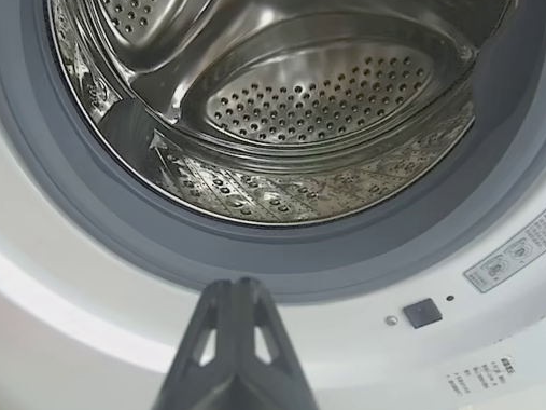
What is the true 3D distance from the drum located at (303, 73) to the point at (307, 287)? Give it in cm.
45.9 centimetres
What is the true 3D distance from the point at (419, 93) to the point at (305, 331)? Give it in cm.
48.6 centimetres
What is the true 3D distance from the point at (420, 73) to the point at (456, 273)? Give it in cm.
46.7 centimetres
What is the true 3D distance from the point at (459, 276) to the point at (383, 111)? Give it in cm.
46.8 centimetres
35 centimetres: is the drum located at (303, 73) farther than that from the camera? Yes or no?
yes
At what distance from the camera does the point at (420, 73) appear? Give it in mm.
765 millimetres
